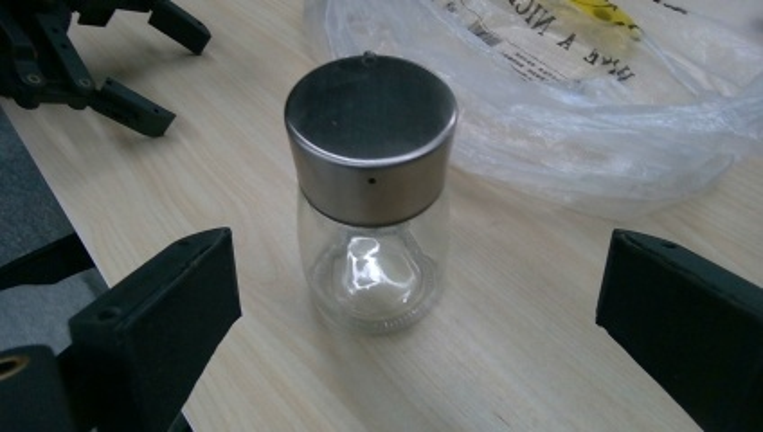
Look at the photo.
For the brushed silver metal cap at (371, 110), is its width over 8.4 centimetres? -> no
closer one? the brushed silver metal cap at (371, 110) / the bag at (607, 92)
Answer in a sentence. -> Of the brushed silver metal cap at (371, 110) and the bag at (607, 92), nearest the camera position is the brushed silver metal cap.
